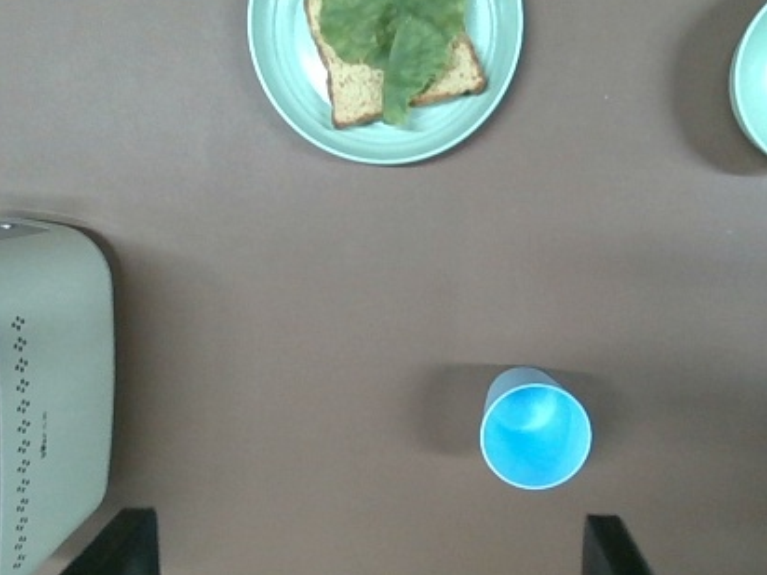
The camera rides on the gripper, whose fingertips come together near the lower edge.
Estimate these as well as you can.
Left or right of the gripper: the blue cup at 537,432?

right

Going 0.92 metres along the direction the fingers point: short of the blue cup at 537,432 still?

no

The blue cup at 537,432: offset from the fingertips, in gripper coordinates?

0.104 metres to the right, 0.093 metres down, 0.401 metres forward

